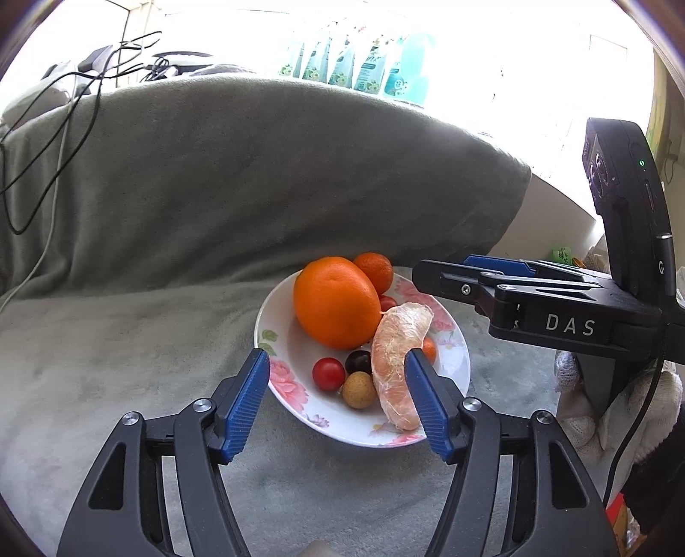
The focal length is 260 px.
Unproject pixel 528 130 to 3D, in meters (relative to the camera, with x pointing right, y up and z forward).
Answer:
(1.213, 0.978, 1.116)

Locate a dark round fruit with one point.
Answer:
(358, 362)

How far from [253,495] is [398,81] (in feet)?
2.383

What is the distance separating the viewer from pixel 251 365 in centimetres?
10.0

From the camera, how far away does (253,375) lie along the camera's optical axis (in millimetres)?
95

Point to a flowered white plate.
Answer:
(274, 309)

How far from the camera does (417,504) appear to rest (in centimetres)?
13.0

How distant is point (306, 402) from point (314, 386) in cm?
2.3

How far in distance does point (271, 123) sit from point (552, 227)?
644mm

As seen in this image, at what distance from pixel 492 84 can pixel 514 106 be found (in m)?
0.241

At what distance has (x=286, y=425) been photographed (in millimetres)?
165

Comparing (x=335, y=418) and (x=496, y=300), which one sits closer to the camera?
(x=496, y=300)

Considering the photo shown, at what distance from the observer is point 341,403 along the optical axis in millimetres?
178

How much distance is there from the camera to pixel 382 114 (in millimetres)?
214

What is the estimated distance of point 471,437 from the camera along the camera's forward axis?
0.194ft

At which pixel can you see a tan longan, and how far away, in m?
(358, 390), 0.174 m

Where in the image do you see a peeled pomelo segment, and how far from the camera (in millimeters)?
(394, 355), 174 millimeters

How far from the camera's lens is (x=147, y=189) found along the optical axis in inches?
7.19

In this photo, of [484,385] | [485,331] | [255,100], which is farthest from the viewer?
[485,331]

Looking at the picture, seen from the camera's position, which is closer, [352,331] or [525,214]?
[352,331]

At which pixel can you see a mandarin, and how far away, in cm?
(374, 269), 23.2 cm

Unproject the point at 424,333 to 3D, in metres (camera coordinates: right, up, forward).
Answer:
(0.069, -0.039, 0.198)
